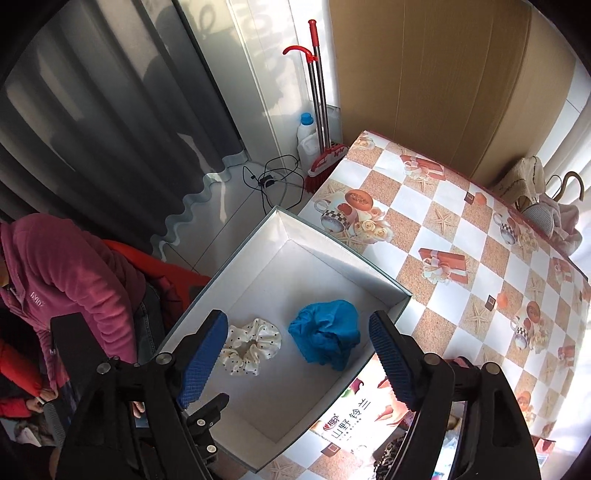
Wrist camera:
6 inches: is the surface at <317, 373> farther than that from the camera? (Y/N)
Y

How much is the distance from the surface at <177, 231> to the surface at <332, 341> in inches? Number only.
45

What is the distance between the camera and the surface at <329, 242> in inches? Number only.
11

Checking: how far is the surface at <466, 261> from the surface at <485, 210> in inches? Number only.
5

